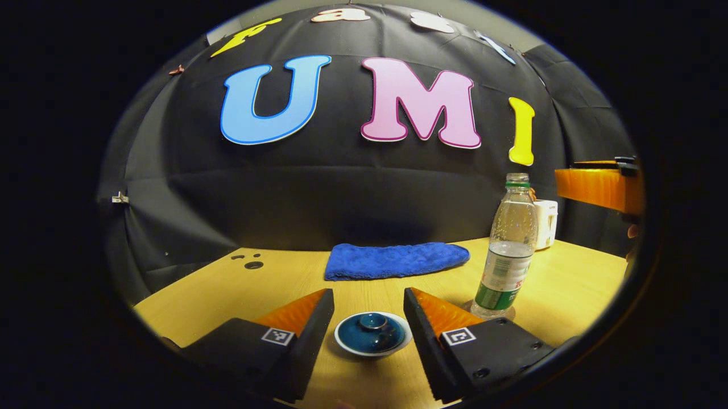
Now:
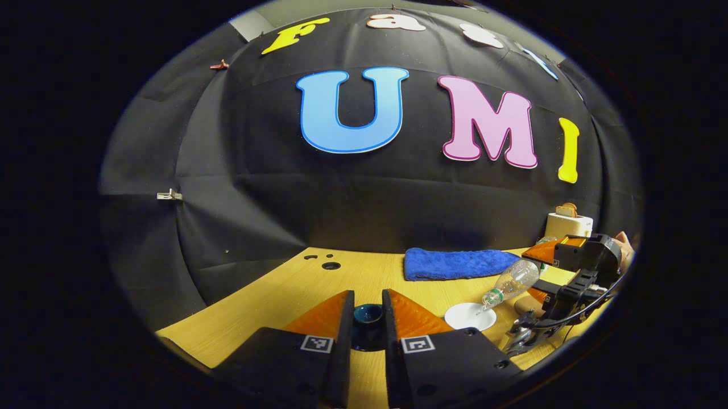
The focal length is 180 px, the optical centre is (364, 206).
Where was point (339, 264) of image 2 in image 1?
[262, 264]
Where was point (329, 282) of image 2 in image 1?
[243, 282]
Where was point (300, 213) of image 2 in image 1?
[224, 211]
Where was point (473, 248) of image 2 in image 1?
[412, 242]
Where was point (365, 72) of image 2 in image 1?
[287, 63]
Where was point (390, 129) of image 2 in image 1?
[302, 114]
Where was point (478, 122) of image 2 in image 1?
[404, 101]
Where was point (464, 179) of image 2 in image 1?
[390, 162]
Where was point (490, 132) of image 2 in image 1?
[419, 110]
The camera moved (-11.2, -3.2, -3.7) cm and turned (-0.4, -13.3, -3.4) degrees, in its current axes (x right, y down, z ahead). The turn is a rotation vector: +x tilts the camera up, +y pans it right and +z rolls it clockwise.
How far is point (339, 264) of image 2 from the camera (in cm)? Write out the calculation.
Same point in image 1: (262, 264)
Lens distortion: too large to triangulate
Depth ≈ 49.5 cm
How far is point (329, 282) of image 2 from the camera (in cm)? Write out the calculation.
Same point in image 1: (243, 282)
Lens distortion: too large to triangulate
Depth ≈ 38.6 cm
